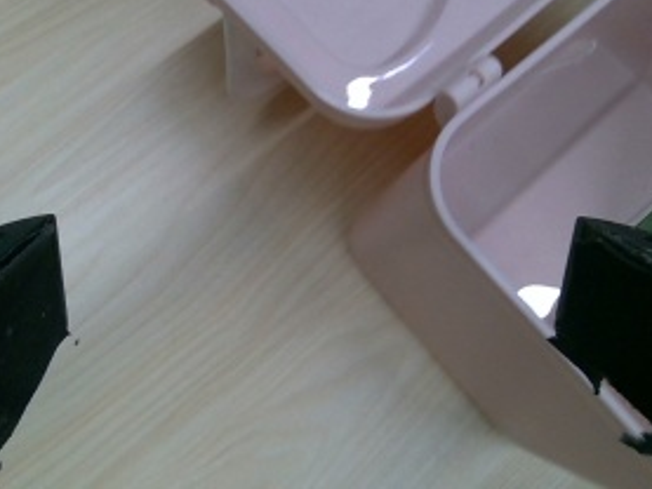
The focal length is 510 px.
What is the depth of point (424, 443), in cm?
25.3
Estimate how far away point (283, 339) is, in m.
0.26
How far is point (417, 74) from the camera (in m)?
0.17
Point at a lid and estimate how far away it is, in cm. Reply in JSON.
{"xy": [375, 5], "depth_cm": 18.8}
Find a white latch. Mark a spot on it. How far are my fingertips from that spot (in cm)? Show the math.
Where the fingertips would meet: at (306, 240), depth ≈ 11.4 cm
White latch: at (483, 74), depth ≈ 16.5 cm
Ahead = object depth − fingertip depth = 16.5 − 11.4 = 5.1 cm
Right of the fingertips ≈ 6.2 cm
Down from the fingertips ≈ -5.1 cm
Total distance = √(ahead² + right² + down²) = √(5.1² + 6.2² + (-5.1)²) = 9.5 cm
